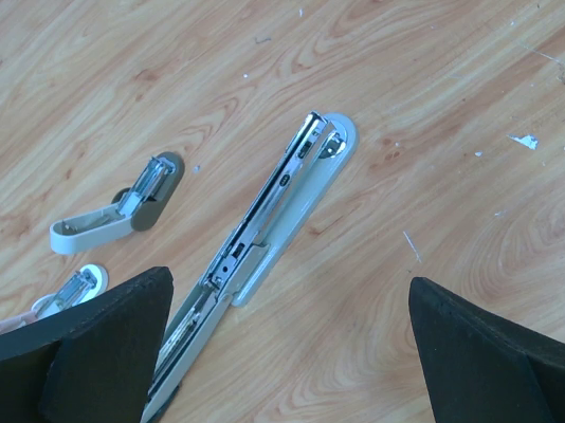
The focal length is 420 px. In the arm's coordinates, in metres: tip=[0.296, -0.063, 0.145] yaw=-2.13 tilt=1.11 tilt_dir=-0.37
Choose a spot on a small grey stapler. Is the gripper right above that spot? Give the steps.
Small grey stapler: at (114, 210)
Going straight down, the gripper lands at: (362, 297)
Gap right in the image ~ -0.183 m
Gap up in the image ~ 0.062 m
Image right, in the arm's axes = (cos(yaw), sin(yaw)) = (cos(-2.13), sin(-2.13)) = (-0.531, -0.848)
Image up, in the arm's axes = (-sin(yaw), cos(yaw)) = (0.848, -0.531)
Move = gap right * image right + gap up * image up = -0.183 * (-0.531, -0.848) + 0.062 * (0.848, -0.531) = (0.150, 0.122) m
New position = tip + move = (0.296, -0.063) + (0.150, 0.122) = (0.446, 0.059) m
Distance to move = sqrt(0.150**2 + 0.122**2) = 0.193 m
Lined up (within 0.02 m)? 0.193 >= 0.02, so no
